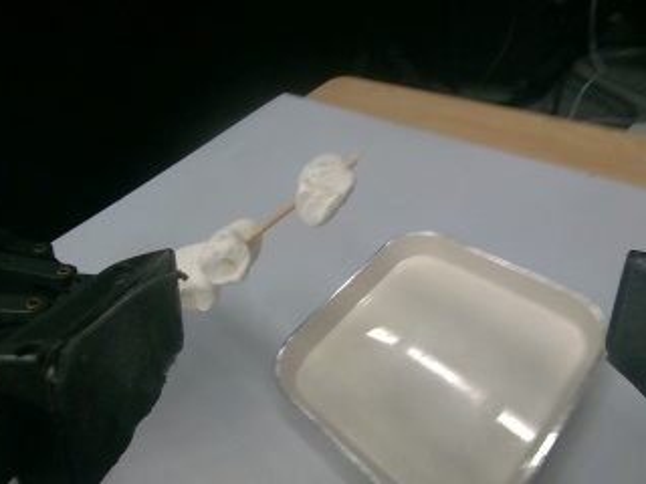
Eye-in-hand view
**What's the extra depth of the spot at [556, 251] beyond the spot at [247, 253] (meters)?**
0.130 m, approximately.

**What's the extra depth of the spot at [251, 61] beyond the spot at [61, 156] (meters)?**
0.253 m, approximately.

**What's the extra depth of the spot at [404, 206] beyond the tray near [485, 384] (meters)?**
0.127 m, approximately.

